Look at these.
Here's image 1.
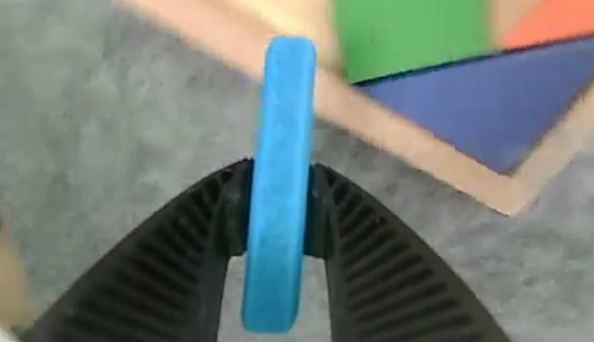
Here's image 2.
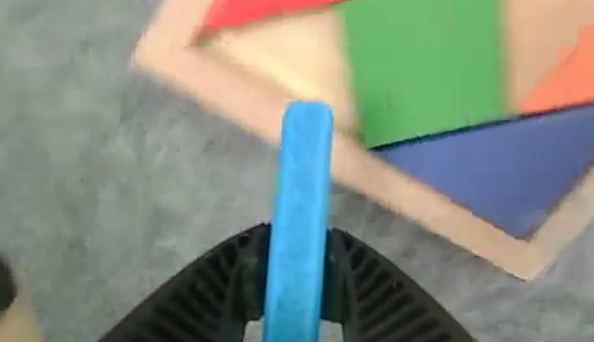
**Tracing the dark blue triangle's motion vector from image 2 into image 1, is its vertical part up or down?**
up

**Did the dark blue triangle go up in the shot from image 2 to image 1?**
yes

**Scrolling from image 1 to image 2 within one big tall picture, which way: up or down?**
up

